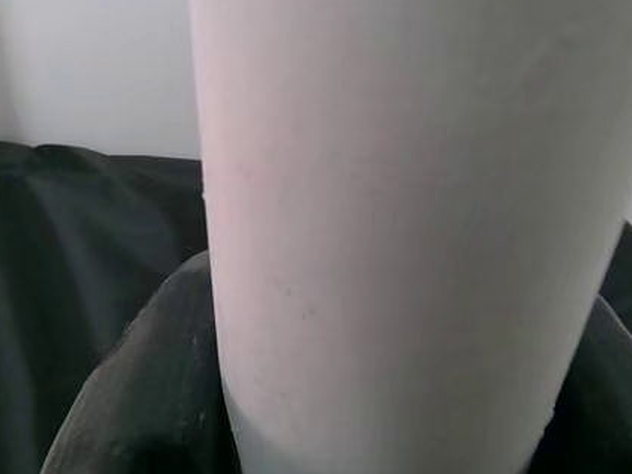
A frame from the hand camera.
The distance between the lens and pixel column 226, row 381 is 63 millimetres.
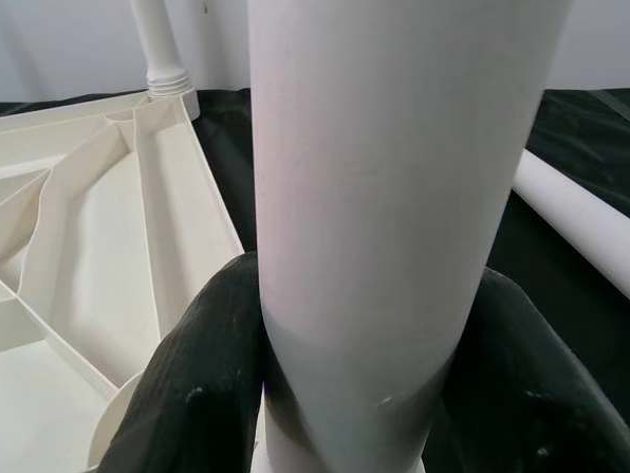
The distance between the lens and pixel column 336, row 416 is 66 millimetres.
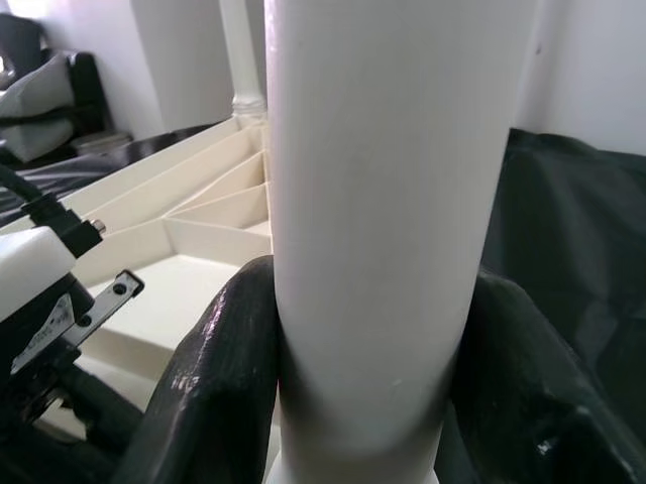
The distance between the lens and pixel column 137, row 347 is 274 millimetres.
